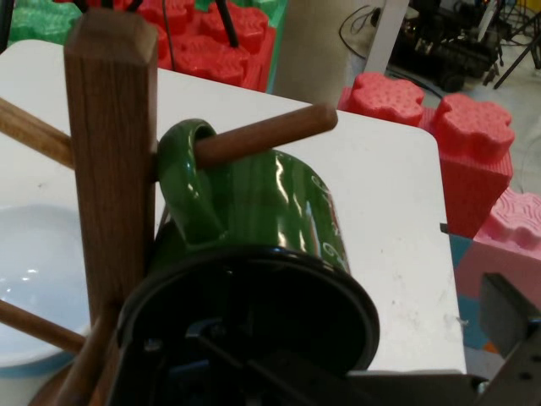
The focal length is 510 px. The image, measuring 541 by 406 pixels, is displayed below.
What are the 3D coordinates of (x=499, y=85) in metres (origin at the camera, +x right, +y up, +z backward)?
(0.921, 0.472, -2.084)

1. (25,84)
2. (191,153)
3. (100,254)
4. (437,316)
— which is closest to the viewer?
(191,153)

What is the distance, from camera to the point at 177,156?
0.159 m

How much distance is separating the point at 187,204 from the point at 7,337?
12.30 inches

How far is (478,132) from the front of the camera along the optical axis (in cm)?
80.9

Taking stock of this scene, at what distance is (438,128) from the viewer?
0.838m

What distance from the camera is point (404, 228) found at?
1.835 feet

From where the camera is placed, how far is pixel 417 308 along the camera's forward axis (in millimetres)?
485

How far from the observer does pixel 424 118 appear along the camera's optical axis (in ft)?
2.867

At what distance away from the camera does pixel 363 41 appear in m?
2.160

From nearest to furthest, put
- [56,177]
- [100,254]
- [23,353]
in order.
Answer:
[100,254]
[23,353]
[56,177]

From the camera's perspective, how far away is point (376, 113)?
0.829 meters

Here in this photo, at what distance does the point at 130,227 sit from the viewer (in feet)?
0.571

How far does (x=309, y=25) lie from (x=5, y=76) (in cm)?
173.1

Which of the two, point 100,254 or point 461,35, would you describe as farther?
point 461,35

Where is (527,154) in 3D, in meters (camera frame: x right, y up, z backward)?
(0.902, 0.170, -1.814)

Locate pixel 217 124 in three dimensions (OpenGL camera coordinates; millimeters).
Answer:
(-67, 99, -647)

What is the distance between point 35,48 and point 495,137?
2.257ft

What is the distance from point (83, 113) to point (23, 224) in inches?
12.61

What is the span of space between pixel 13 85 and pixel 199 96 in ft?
0.741

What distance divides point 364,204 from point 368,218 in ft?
0.074

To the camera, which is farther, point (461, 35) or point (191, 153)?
point (461, 35)

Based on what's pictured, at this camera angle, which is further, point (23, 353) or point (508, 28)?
point (508, 28)
